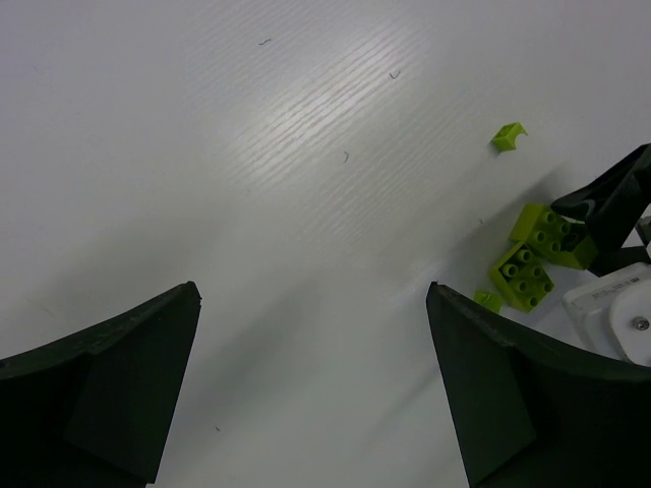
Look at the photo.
nearer to lens (the spot at (613, 324) / the spot at (407, 29)): The spot at (613, 324)
the spot at (122, 225) observed depth: 23.9 cm
distance from camera to the spot at (208, 211): 25.1 cm
the spot at (263, 319) camera distance: 26.7 cm
the spot at (39, 293) distance to camera: 23.1 cm
